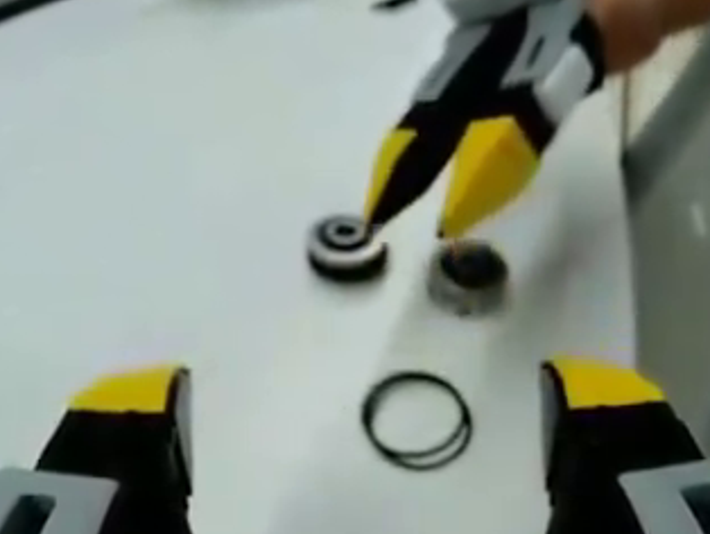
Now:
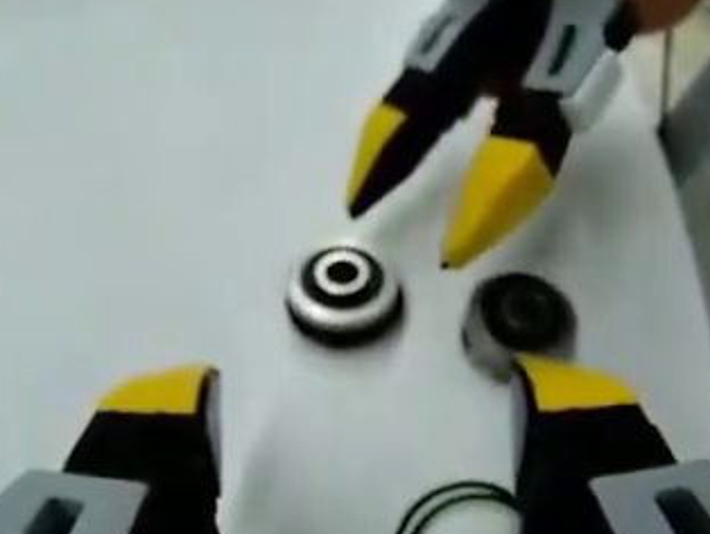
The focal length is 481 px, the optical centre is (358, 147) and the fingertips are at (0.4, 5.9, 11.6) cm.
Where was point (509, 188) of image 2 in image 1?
[490, 159]
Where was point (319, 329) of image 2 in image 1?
[326, 266]
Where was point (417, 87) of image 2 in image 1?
[424, 114]
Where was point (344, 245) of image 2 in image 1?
[348, 216]
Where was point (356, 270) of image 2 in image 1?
[354, 230]
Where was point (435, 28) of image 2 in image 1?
[439, 67]
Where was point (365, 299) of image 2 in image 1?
[359, 247]
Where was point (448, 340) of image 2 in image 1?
[419, 279]
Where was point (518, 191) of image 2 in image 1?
[499, 161]
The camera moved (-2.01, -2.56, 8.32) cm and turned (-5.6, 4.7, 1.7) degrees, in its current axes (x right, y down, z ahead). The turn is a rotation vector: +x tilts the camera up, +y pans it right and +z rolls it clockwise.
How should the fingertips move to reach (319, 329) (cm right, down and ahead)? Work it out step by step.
In image 1: (326, 266)
Lens distortion: small
With the camera's turn undone = (326, 266) rotated by (5.6, -4.7, -1.7) degrees = (290, 219)
Shift in y = 219 - 329 = -110 px
Pixels from centre = 219 - 147 = 72 px
Depth = (focal length * move down - pixels from centre * move ahead) / shift = (481 * (-2.56) - 72 * 8.32) / (-110) = (-1231.36 - 599.04) / (-110) = -1830.4 / (-110) = 16.6 cm
Right of the camera: about -1.4 cm
Down from the camera: about 6.6 cm
Offset = (right, down, depth) - fingertips = (-1.4, 6.6, 16.6) - (0.4, 5.9, 11.6) = (-1.8, 0.7, 5.0) cm
Between the fingers? no
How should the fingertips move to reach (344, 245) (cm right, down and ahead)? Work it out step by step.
In image 1: (348, 216)
Lens distortion: small
With the camera's turn undone = (348, 216) rotated by (5.6, -4.7, -1.7) degrees = (310, 170)
Shift in y = 170 - 245 = -75 px
Pixels from centre = 170 - 147 = 23 px
Depth = (focal length * move down - pixels from centre * move ahead) / shift = (481 * (-2.56) - 23 * 8.32) / (-75) = (-1231.36 - 191.36) / (-75) = -1422.72 / (-75) = 19.0 cm
Right of the camera = (x - centre x) * depth / focal length = (344 - 358) * 19.0 / 481 = -0.6 cm
Down from the camera = (y - centre y) * depth / focal length = (245 - 147) * 19.0 / 481 = 3.9 cm
Offset = (right, down, depth) - fingertips = (-0.6, 3.9, 19.0) - (0.4, 5.9, 11.6) = (-1.0, -2.0, 7.4) cm
Between the fingers? no
